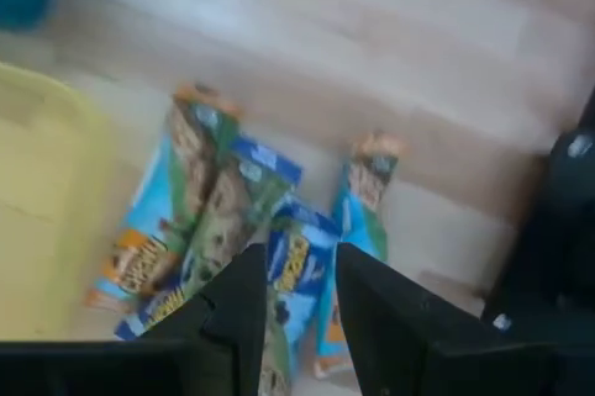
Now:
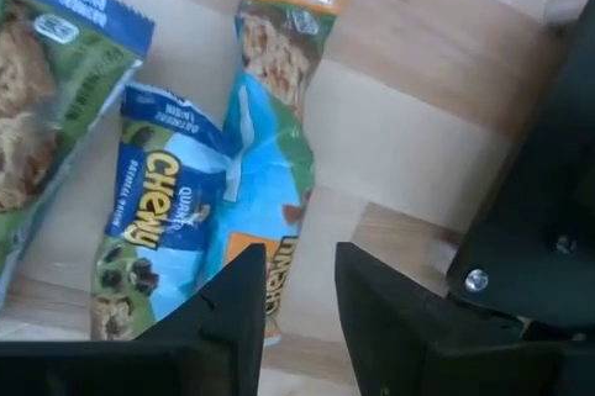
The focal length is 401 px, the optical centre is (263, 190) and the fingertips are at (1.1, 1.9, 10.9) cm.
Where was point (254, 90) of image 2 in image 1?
[354, 202]
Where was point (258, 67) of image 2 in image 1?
[357, 189]
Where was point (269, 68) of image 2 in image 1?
[363, 190]
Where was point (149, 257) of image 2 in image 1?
[285, 300]
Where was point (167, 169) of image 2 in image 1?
[301, 245]
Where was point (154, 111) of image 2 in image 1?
[292, 212]
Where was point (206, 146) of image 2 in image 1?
[323, 232]
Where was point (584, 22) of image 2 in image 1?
[552, 157]
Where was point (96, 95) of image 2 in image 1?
[270, 206]
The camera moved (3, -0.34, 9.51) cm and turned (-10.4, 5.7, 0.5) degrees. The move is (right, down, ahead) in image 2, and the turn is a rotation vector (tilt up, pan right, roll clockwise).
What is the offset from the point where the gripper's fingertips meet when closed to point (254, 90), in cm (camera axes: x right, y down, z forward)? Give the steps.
In image 1: (354, 202)
Lens distortion: small
With the camera's turn undone = (354, 202) rotated by (10.4, -5.7, -0.5) degrees = (313, 128)
Shift in x = 313 - 254 = 59 px
Pixels from centre = 313 - 263 = 50 px
Depth = (focal length · move right - pixels from centre · move ahead) / shift = (401 · 3 - 50 · 9.51) / 59 = (1203 - 475.5) / 59 = 727.5 / 59 = 12.3 cm
Right of the camera = (x - centre x) · depth / focal length = (254 - 263) · 12.3 / 401 = -0.3 cm
Down from the camera = (y - centre y) · depth / focal length = (90 - 190) · 12.3 / 401 = -3.1 cm
From the fingertips = (right, down, depth) - fingertips = (-0.3, -3.1, 12.3) - (1.1, 1.9, 10.9) = (-1.4, -5.0, 1.4) cm
If I closed now, would that point be between the fingertips? no
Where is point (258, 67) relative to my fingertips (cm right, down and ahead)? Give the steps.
In image 1: (357, 189)
Lens distortion: small
With the camera's turn undone = (357, 189) rotated by (10.4, -5.7, -0.5) degrees = (317, 115)
Shift in x = 317 - 258 = 59 px
Pixels from centre = 317 - 263 = 54 px
Depth = (focal length · move right - pixels from centre · move ahead) / shift = (401 · 3 - 54 · 9.51) / 59 = (1203 - 513.54) / 59 = 689.46 / 59 = 11.7 cm
Right of the camera = (x - centre x) · depth / focal length = (258 - 263) · 11.7 / 401 = -0.1 cm
Down from the camera = (y - centre y) · depth / focal length = (67 - 190) · 11.7 / 401 = -3.6 cm
From the fingertips = (right, down, depth) - fingertips = (-0.1, -3.6, 11.7) - (1.1, 1.9, 10.9) = (-1.2, -5.5, 0.8) cm
If I closed now, would that point be between the fingertips? no
